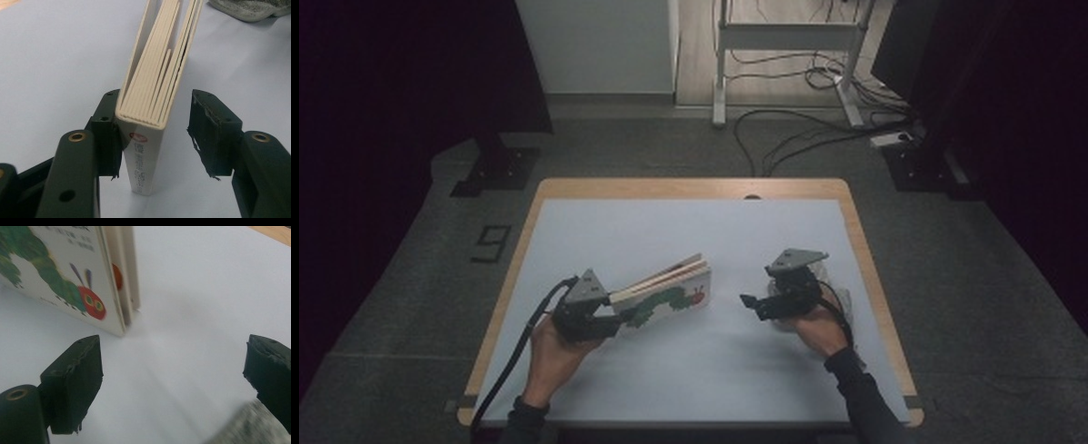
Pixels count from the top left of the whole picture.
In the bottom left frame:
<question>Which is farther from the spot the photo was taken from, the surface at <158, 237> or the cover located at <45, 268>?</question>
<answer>surface at <158, 237></answer>
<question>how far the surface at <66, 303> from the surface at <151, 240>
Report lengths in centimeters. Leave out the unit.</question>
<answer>17.1</answer>
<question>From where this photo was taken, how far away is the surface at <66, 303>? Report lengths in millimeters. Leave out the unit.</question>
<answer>208</answer>
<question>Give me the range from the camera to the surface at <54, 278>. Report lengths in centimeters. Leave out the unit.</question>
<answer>18.5</answer>
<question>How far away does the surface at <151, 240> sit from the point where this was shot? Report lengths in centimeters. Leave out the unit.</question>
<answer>30.0</answer>
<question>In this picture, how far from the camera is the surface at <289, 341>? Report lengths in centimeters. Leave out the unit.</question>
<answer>19.5</answer>
